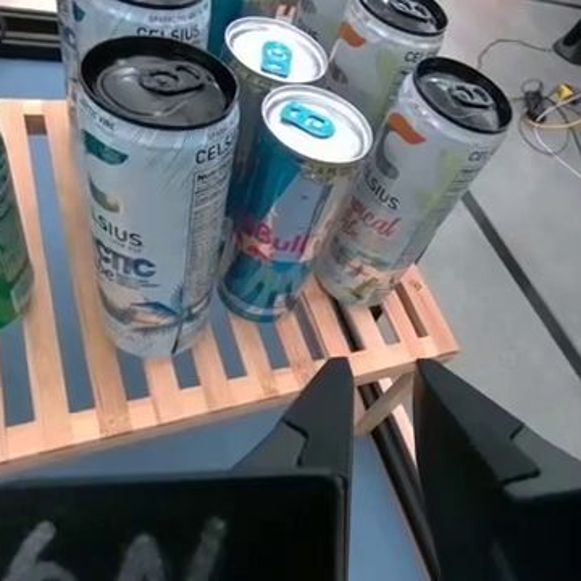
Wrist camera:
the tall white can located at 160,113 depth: 0.18 m
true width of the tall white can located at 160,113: 0.05 m
